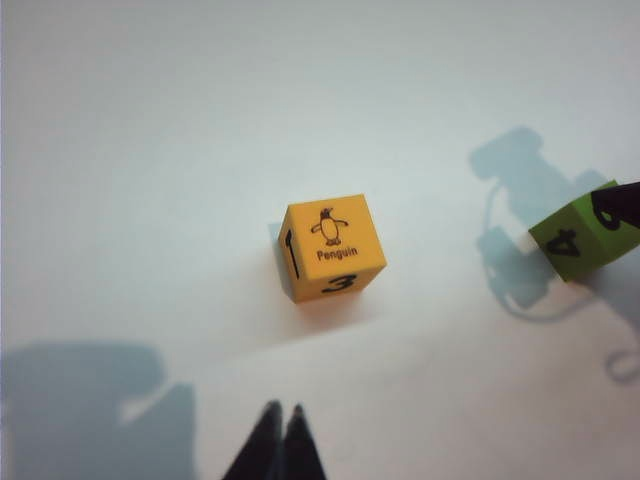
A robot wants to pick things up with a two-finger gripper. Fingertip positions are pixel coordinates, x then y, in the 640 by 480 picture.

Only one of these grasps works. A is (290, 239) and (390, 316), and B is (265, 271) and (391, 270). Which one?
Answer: B

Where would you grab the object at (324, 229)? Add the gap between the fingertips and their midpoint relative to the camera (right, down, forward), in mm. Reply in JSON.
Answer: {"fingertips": [[266, 275], [386, 249]], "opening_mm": 86, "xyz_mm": [0, 14, 301]}

